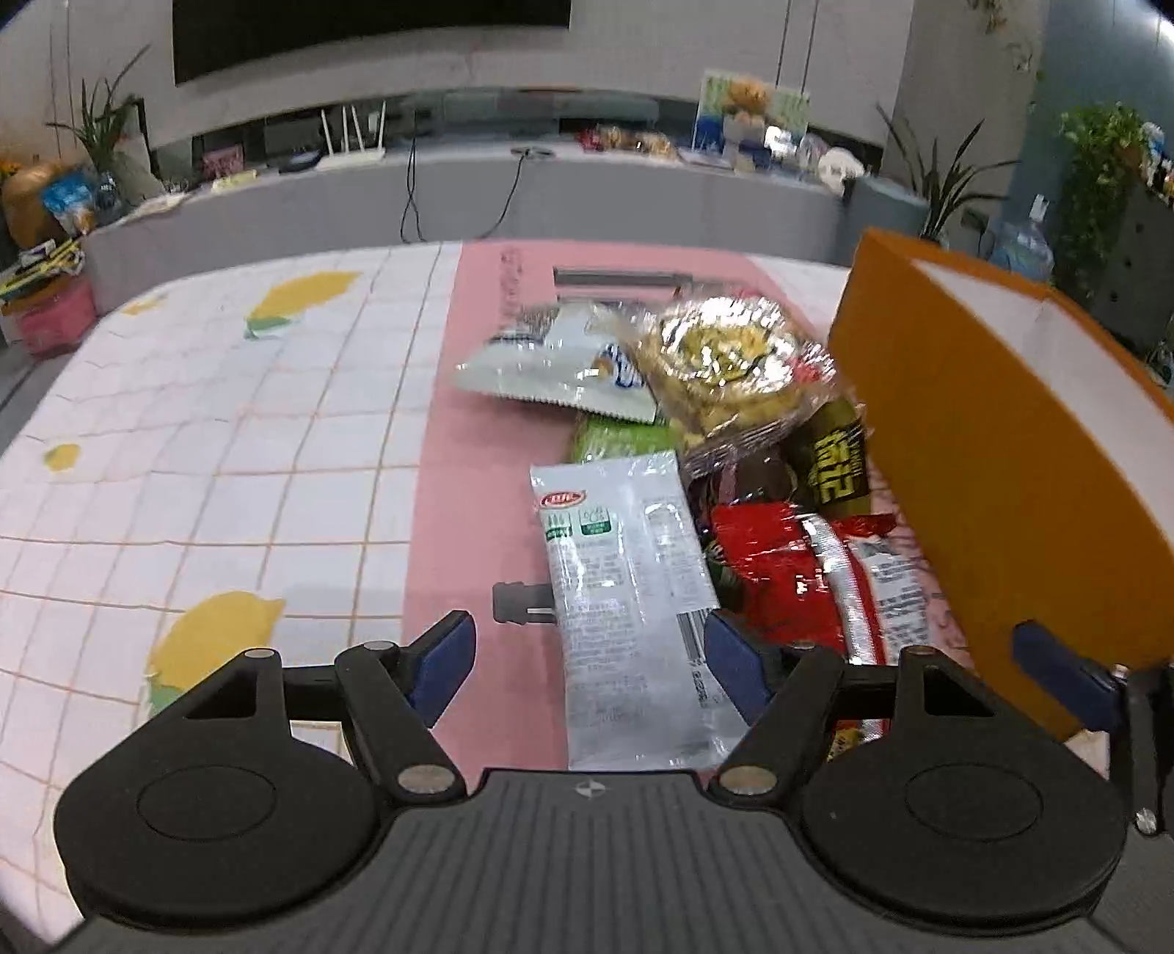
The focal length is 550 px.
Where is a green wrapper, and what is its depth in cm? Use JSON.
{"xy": [623, 440], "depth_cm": 25.7}
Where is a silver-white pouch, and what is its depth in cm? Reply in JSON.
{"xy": [544, 359], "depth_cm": 26.5}
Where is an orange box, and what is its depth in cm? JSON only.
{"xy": [975, 470], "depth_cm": 20.8}
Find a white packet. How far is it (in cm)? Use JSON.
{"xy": [632, 608], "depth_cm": 17.8}
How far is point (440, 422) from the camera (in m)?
0.29
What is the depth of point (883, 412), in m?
0.28
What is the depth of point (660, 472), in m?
0.22
